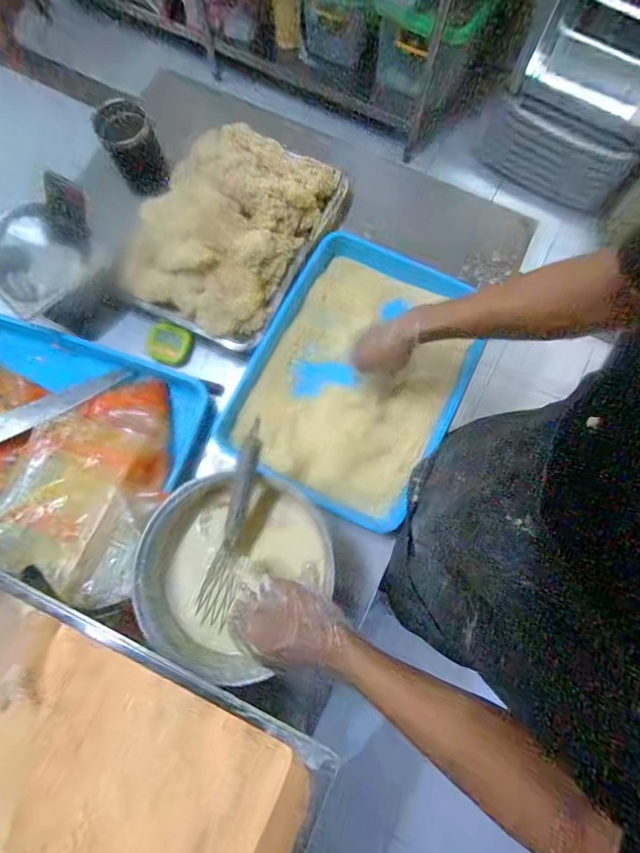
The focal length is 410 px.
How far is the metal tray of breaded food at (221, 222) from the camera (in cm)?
64.4
